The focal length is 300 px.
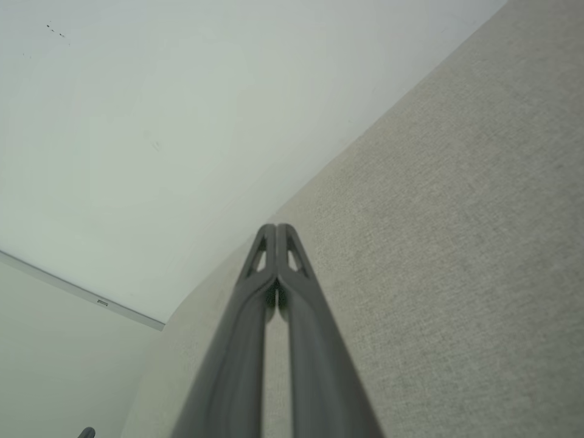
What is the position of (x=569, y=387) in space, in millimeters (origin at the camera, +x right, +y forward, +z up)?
(124, 133, -75)

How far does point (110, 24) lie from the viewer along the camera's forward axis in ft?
1.648

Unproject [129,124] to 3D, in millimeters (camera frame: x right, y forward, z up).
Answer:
(-350, 616, 205)

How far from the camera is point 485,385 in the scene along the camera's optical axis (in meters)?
0.157

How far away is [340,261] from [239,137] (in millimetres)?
427

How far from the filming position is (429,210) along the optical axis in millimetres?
240

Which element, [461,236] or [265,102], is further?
[265,102]

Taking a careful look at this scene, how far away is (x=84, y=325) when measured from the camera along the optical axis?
0.988m

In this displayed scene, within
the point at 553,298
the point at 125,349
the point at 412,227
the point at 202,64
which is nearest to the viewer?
the point at 553,298

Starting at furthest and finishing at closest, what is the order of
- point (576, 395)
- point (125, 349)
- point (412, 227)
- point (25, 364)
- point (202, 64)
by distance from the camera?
point (125, 349), point (25, 364), point (202, 64), point (412, 227), point (576, 395)

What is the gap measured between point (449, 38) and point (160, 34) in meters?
0.496

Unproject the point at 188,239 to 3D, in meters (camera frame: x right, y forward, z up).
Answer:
(-0.289, 0.817, -0.056)

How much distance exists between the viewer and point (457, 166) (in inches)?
9.56

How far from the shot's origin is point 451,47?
0.503m

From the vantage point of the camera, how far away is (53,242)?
2.841ft

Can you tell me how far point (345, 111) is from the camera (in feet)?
1.908

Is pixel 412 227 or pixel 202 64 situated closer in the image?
pixel 412 227

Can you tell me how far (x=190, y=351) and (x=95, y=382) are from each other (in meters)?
0.774

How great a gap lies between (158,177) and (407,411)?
0.682 m

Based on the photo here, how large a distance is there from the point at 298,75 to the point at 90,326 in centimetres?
107.1

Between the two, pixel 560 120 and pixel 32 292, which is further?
pixel 32 292

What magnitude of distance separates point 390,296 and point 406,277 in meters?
0.019

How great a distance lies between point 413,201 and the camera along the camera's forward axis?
258 millimetres
